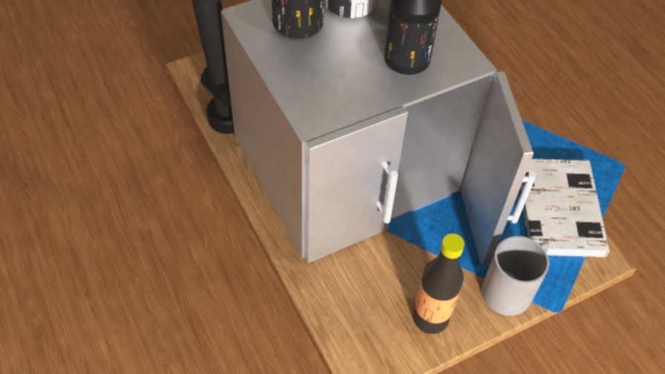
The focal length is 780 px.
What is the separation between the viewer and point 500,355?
6.198 feet

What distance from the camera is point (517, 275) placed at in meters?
1.315

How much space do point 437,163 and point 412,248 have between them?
7.31 inches

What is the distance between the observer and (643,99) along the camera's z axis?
7.839 feet

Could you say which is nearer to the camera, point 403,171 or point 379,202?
point 379,202

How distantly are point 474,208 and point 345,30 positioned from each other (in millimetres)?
379

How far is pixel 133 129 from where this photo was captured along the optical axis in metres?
2.258

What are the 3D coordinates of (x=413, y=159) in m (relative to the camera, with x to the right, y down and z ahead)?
(0.149, -0.051, 1.447)

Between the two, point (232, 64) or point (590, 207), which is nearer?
point (232, 64)

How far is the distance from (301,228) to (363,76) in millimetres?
268

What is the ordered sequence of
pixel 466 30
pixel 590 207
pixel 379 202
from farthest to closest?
pixel 466 30 → pixel 590 207 → pixel 379 202

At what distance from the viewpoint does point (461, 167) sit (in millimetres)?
1369

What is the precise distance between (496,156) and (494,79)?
117 millimetres

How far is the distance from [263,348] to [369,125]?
0.945 m

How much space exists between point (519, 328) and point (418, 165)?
0.348 m

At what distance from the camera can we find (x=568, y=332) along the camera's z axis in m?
1.930

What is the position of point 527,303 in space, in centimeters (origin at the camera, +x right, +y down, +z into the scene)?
(31.2, 18.8, 125.6)

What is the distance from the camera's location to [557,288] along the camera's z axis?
4.291 feet

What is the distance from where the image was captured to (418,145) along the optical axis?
4.814ft

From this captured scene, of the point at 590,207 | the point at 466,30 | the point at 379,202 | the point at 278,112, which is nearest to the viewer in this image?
the point at 278,112

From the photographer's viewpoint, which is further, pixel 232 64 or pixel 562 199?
pixel 562 199

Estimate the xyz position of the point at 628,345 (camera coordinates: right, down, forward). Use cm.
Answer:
(72.4, 38.8, 191.6)

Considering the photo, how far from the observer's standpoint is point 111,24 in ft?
8.216
